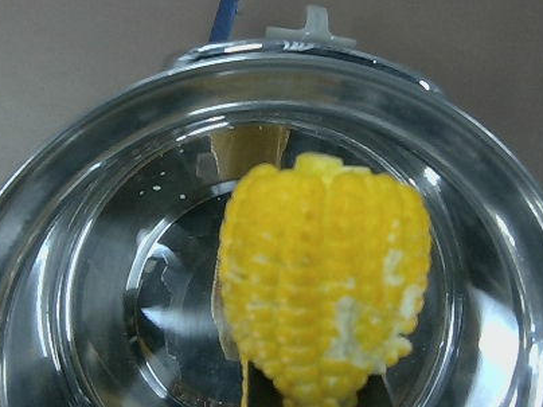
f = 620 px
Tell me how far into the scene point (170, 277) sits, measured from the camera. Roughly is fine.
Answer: About 12in.
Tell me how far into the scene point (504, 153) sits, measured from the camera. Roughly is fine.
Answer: About 9in.
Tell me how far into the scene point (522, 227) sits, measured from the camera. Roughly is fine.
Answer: About 9in.
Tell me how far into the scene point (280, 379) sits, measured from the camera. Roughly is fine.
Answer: About 5in.
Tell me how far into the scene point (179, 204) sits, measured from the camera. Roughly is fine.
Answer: About 12in.
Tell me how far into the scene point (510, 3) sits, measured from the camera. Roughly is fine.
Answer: About 14in.
